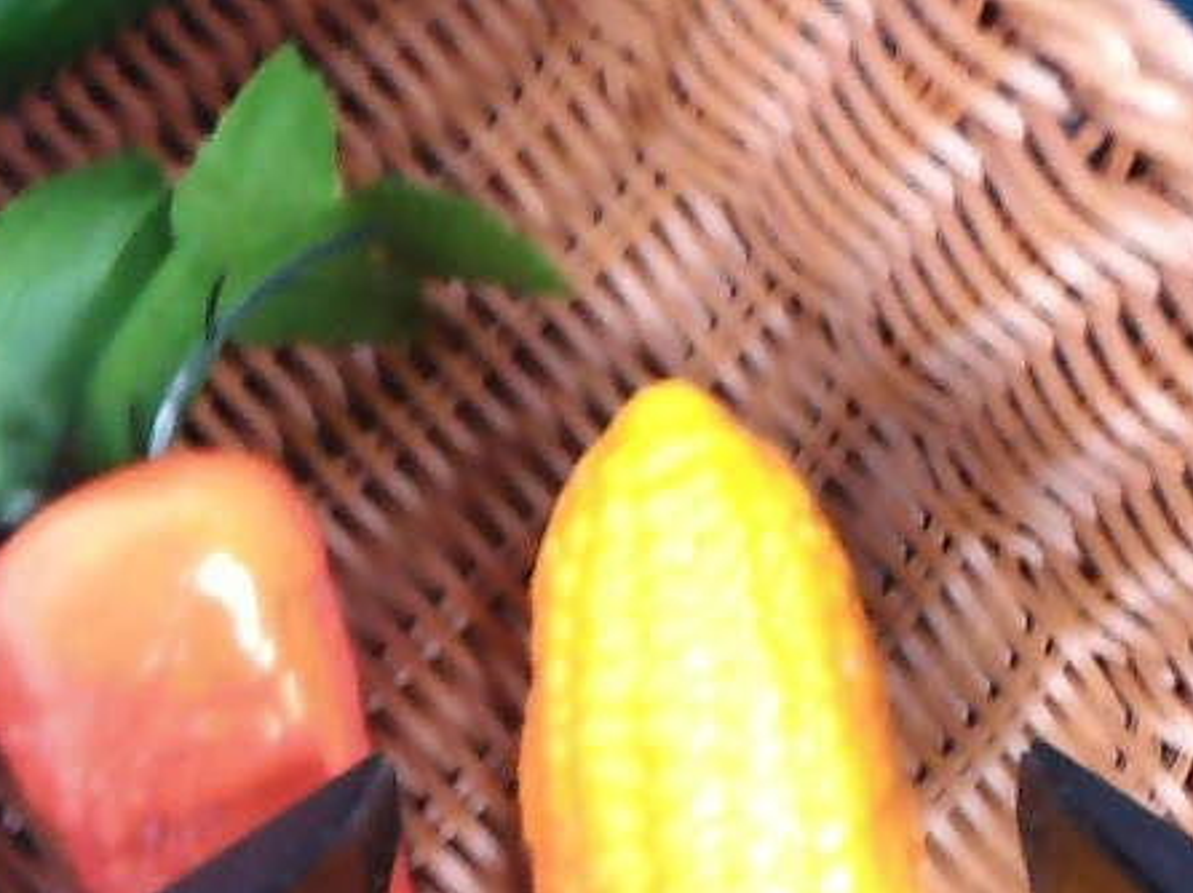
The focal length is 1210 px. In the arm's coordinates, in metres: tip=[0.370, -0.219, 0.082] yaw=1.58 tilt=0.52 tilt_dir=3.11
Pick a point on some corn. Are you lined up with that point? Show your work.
Corn: at (731, 811)
Where the gripper would land: (721, 779)
Gap right in the image ≈ 0.001 m
Gap up in the image ≈ -0.003 m
Image right, in the arm's axes = (cos(yaw), sin(yaw)) = (cos(1.58), sin(1.58)) = (-0.009, 1.000)
Image up, in the arm's axes = (-sin(yaw), cos(yaw)) = (-1.000, -0.009)
Move = gap right * image right + gap up * image up = 0.001 * (-0.009, 1.000) + (-0.003) * (-1.000, -0.009) = (0.003, 0.001) m
New position = tip + move = (0.370, -0.219) + (0.003, 0.001) = (0.373, -0.218) m
Distance to move = sqrt(0.003^2 + 0.001^2) = 0.003 m
Lined up (within 0.02 m)? 0.003 < 0.02, so yes
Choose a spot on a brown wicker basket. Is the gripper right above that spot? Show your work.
Brown wicker basket: at (1119, 383)
Where the gripper would land: (721, 779)
Gap right in the image ≈ 0.048 m
Gap up in the image ≈ 0.046 m
Image right, in the arm's axes = (cos(yaw), sin(yaw)) = (cos(1.58), sin(1.58)) = (-0.009, 1.000)
Image up, in the arm's axes = (-sin(yaw), cos(yaw)) = (-1.000, -0.009)
Move = gap right * image right + gap up * image up = 0.048 * (-0.009, 1.000) + 0.046 * (-1.000, -0.009) = (-0.046, 0.048) m
New position = tip + move = (0.370, -0.219) + (-0.046, 0.048) = (0.324, -0.171) m
Distance to move = sqrt((-0.046)^2 + 0.048^2) = 0.066 m
Lined up (within 0.02 m)? 0.066 >= 0.02, so no
